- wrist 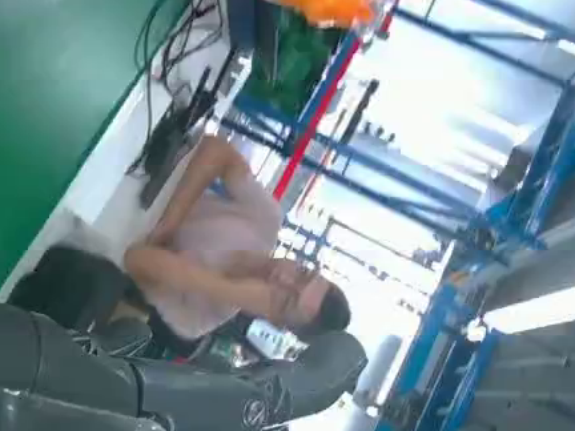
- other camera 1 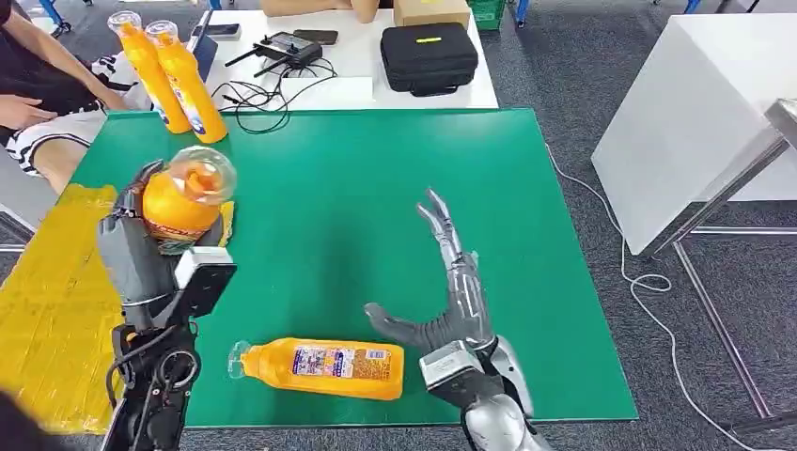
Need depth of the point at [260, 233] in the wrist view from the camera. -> From the lens, the point at [260, 233] in the wrist view is about 1.6 m away.
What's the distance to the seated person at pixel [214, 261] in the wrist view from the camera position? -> From the lens, the seated person at pixel [214, 261] in the wrist view is about 1.5 m away.
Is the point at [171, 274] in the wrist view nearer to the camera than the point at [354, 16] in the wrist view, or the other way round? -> Of the point at [171, 274] in the wrist view and the point at [354, 16] in the wrist view, the one nearer the lens is the point at [354, 16] in the wrist view.
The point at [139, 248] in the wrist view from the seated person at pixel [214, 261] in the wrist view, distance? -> The real-world distance between the point at [139, 248] in the wrist view and the seated person at pixel [214, 261] in the wrist view is approximately 0.2 m.
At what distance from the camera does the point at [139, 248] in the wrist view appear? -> From where the picture was taken, the point at [139, 248] in the wrist view is about 1.4 m away.
